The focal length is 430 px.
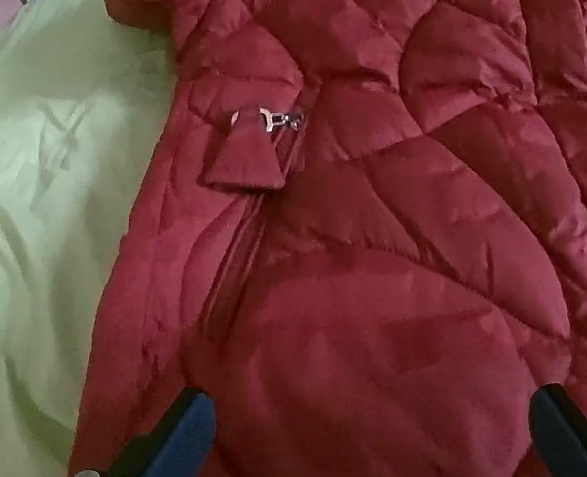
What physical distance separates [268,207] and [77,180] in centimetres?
24.4

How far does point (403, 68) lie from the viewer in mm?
286

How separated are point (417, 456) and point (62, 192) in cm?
39.2

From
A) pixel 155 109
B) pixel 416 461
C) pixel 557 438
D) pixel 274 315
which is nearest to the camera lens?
pixel 557 438

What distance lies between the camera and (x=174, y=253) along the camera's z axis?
25.2 centimetres

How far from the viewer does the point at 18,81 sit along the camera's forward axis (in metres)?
0.466

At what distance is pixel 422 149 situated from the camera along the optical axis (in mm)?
258

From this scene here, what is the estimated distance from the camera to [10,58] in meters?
0.472

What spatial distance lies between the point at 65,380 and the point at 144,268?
120mm

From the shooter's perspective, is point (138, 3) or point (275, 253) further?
point (138, 3)

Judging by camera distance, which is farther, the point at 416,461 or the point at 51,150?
the point at 51,150

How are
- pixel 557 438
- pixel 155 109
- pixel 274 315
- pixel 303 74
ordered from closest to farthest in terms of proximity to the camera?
pixel 557 438, pixel 274 315, pixel 303 74, pixel 155 109

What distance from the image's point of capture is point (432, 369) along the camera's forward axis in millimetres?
175

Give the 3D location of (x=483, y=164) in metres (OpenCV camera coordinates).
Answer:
(0.112, -0.046, 0.245)

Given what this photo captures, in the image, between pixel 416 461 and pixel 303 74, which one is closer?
pixel 416 461

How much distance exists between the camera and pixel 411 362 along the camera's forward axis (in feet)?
0.593

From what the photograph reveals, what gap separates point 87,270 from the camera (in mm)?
335

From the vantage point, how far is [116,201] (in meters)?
0.372

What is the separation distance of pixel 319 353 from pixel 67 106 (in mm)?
433

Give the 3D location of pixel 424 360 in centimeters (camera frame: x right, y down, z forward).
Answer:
(5.6, 5.3, 18.0)

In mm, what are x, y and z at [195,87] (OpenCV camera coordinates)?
(-76, -112, 312)

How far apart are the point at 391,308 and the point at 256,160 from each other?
128mm

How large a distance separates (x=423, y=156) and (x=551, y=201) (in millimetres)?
81
